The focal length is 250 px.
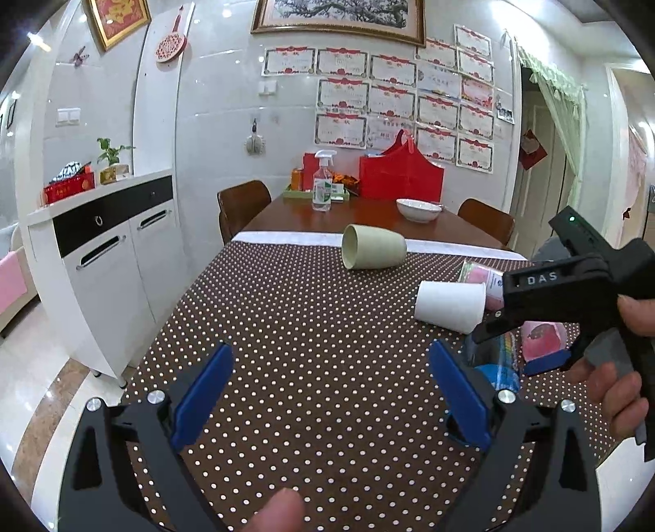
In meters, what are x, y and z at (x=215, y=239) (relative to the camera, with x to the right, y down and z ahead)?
(-0.697, -0.209, 1.426)

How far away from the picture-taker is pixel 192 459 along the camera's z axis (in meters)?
0.134

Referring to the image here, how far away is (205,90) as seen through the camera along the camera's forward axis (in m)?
1.016

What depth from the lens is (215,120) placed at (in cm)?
110.9

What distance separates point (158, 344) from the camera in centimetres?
23.6

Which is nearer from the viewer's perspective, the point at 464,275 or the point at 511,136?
the point at 464,275

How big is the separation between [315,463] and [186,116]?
1620 millimetres

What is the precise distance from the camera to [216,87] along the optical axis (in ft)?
3.337

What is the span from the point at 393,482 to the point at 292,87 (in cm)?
148.4

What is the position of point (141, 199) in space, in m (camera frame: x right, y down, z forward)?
(-0.927, -0.368, 0.947)

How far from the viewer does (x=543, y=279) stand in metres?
0.124

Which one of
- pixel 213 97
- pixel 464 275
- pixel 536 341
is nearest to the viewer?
pixel 536 341

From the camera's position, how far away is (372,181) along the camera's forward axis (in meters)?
1.130

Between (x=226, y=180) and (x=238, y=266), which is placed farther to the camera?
(x=226, y=180)

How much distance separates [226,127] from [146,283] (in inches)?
36.96

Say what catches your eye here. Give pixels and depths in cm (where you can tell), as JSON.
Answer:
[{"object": "white bowl", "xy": [418, 208], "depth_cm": 79.0}, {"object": "spray bottle", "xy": [323, 182], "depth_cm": 82.1}, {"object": "red bag", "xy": [403, 174], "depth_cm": 109.9}, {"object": "can", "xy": [497, 370], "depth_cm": 16.1}, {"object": "white cabinet", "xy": [102, 254]}]

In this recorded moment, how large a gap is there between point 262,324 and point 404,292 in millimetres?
228

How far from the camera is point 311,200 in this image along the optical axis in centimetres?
103.4
